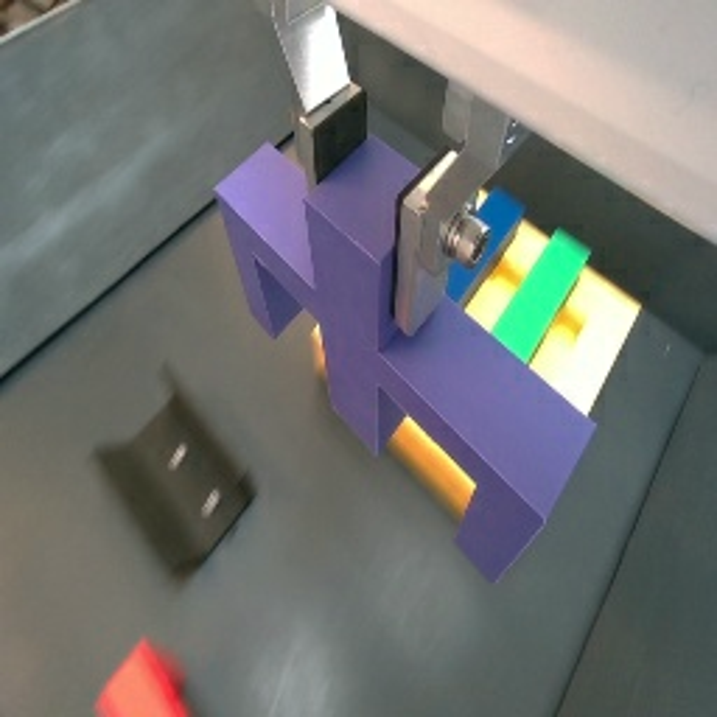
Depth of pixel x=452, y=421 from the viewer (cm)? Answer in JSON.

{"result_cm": 14.0}

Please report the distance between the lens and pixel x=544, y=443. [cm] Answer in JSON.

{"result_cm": 13.6}

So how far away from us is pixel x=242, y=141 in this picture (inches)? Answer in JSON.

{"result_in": 22.9}

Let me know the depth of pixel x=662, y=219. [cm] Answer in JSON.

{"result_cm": 43.6}

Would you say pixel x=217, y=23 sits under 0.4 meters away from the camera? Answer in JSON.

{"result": false}

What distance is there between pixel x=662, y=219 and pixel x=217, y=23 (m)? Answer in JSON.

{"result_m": 0.547}

